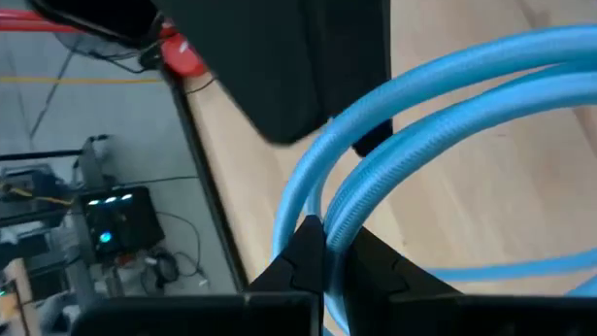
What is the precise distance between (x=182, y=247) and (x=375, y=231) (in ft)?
7.537

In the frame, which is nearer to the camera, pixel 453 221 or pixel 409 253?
pixel 453 221

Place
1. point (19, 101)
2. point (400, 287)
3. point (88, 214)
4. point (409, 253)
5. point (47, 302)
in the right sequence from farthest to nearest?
point (19, 101)
point (47, 302)
point (88, 214)
point (409, 253)
point (400, 287)

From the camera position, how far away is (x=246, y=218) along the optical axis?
537 mm

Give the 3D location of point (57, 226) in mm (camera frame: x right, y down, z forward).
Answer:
(-2212, 540, 2847)

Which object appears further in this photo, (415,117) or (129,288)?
(129,288)

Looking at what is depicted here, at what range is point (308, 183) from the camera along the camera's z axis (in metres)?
0.089

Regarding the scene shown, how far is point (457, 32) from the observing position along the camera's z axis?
0.310 metres

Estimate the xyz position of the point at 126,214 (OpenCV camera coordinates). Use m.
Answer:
(-1.405, 0.377, 2.547)

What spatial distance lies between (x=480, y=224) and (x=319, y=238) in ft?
0.965

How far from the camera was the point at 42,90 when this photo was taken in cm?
333.6

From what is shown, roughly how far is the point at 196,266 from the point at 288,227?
2.442 metres

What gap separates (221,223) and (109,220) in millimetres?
2392

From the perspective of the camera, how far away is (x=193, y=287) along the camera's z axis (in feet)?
7.746

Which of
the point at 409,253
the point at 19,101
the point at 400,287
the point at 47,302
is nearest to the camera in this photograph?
the point at 400,287

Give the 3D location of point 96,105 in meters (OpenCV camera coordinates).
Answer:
(-1.904, -0.590, 2.943)

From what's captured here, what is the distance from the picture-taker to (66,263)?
2.735 metres

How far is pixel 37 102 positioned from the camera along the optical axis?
3410mm

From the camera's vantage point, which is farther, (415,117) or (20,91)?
(20,91)

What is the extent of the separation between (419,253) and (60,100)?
4225mm

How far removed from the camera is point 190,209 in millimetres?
2270

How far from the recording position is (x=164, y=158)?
2323 millimetres

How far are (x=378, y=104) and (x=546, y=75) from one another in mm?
36
